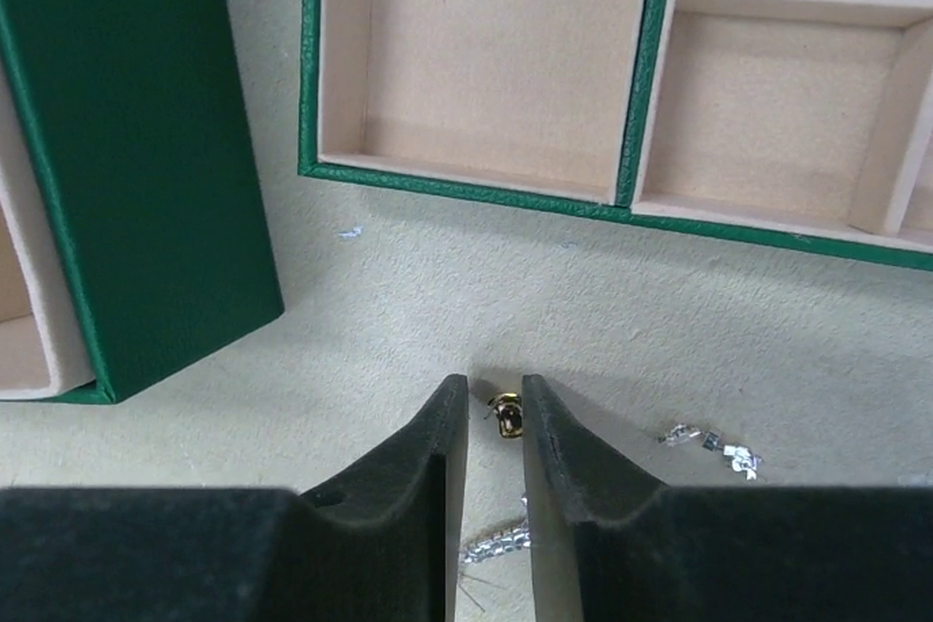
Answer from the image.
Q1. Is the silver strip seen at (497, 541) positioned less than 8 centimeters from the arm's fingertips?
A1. Yep

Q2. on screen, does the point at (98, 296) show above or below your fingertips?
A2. The point at (98, 296) appears above the fingertips in the photo.

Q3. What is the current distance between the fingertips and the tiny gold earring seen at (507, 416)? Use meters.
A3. 0.011 meters away.

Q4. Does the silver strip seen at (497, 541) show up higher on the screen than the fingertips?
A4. Nope.

